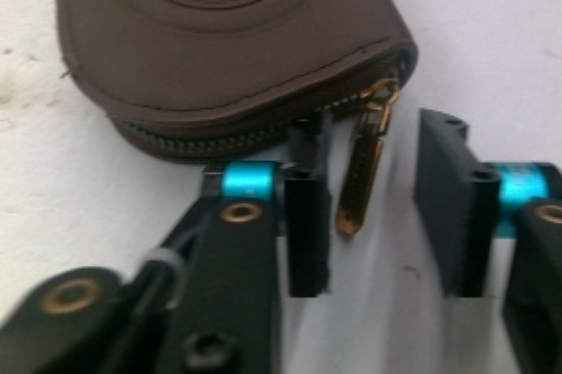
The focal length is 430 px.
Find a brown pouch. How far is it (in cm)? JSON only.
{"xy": [232, 24], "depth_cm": 10.5}
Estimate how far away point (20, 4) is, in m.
0.149
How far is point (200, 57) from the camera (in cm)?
10.1
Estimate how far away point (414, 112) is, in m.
0.124
